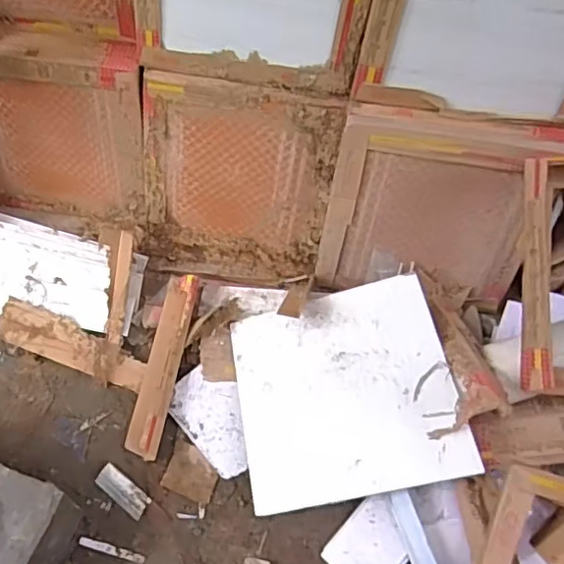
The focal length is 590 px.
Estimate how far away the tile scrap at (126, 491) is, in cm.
142.6
